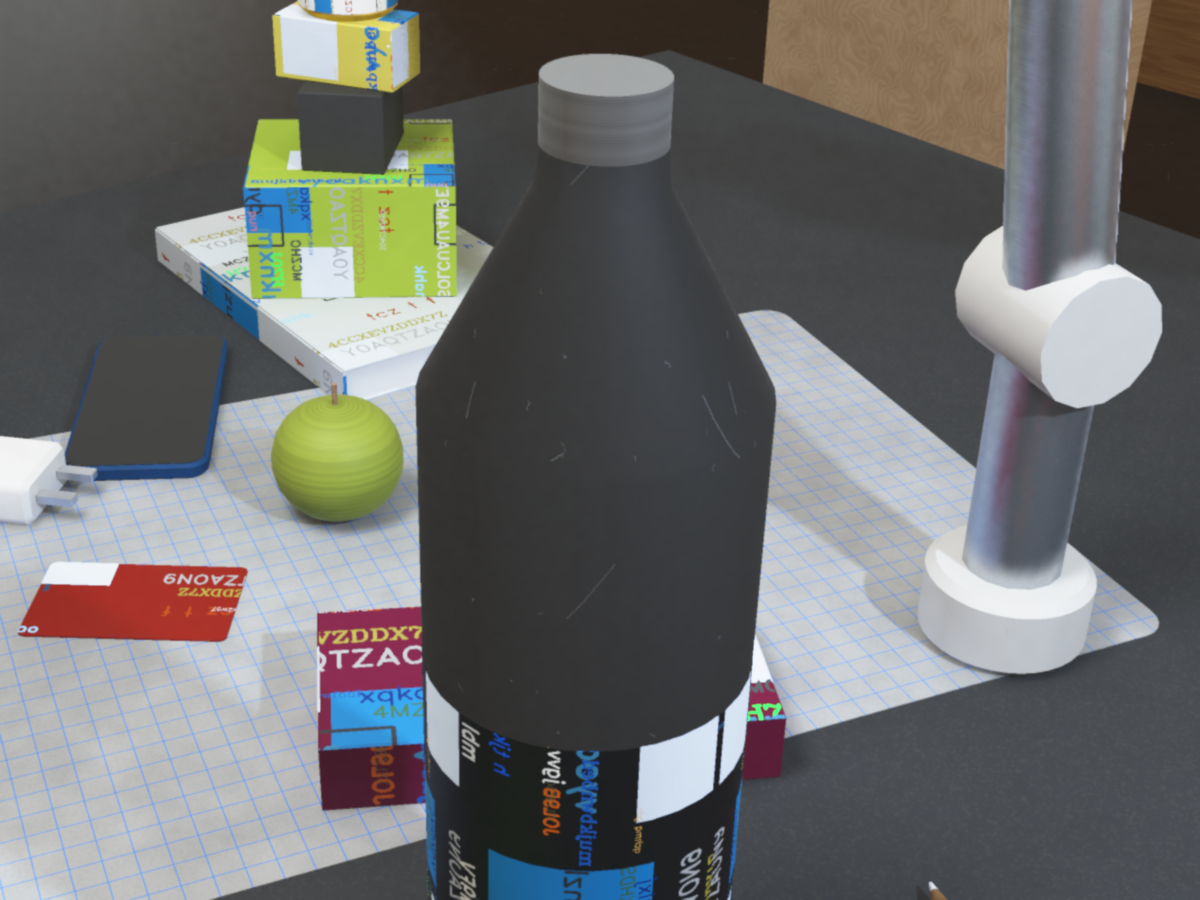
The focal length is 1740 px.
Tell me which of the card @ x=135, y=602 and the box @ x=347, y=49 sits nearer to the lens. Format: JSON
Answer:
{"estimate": "card"}
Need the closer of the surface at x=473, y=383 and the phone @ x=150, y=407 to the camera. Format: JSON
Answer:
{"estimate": "surface at x=473, y=383"}
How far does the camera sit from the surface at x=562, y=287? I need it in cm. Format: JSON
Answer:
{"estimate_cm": 38.7}
